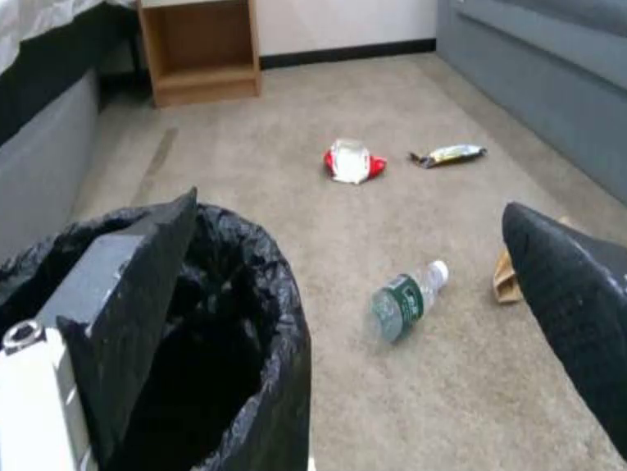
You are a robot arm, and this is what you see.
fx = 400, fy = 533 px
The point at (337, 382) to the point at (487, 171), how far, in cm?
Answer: 63.2cm.
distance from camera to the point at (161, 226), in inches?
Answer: 4.7in.
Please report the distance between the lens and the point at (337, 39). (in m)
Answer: 1.781m.
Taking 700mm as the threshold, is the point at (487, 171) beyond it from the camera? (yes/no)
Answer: Yes.
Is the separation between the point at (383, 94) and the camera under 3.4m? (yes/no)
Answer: Yes.
